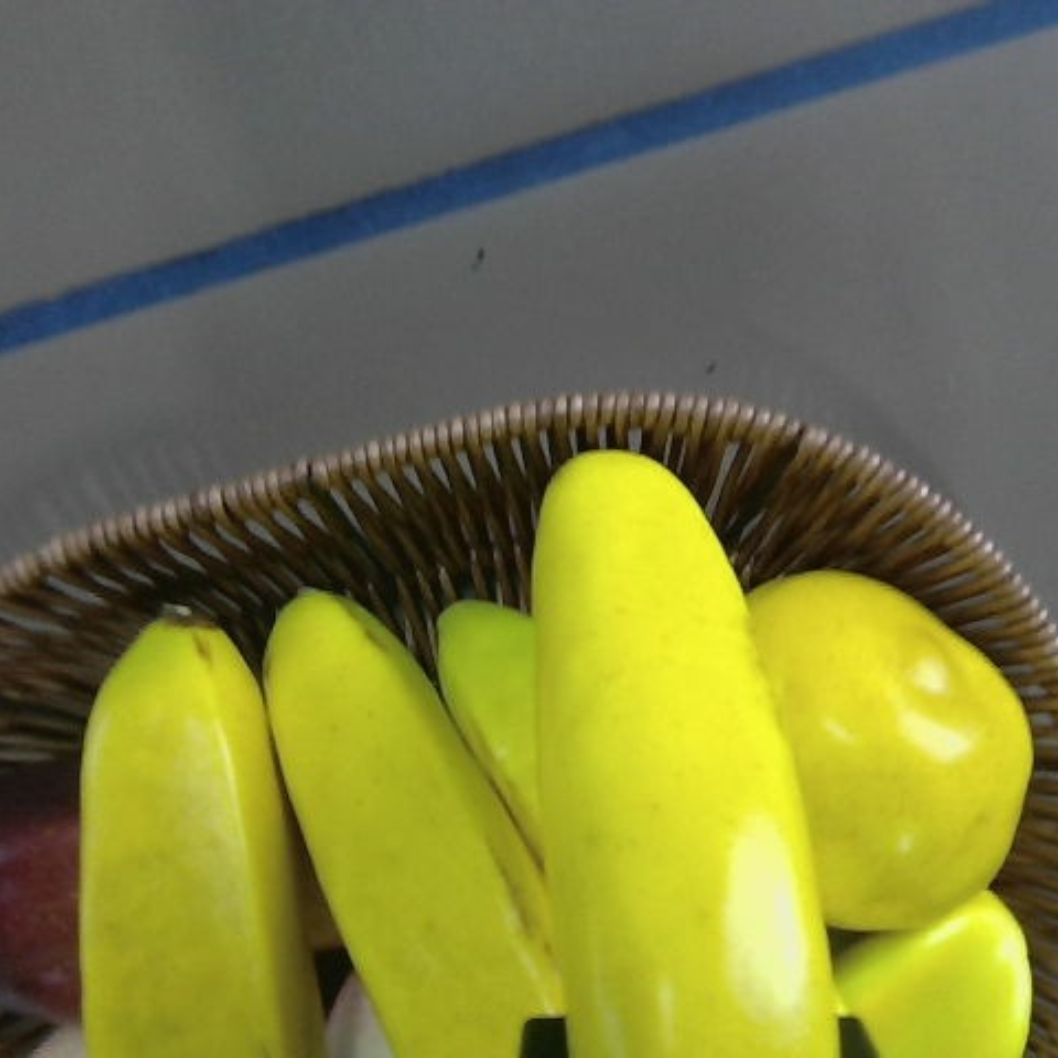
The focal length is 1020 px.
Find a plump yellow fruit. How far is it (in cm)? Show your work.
Position in the image: (902, 721)
Edge pixels: (866, 577), (949, 909)
Size in the image = √((949 − 866)² + (909 − 577)²) = 342 px
True size ≈ 6.9 cm
Depth = focal length × true size / size in the image = 1020 × 6.9 / 342 = 20.6 cm
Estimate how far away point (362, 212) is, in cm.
25.7
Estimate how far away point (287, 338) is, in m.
0.263
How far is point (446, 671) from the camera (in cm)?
23.6
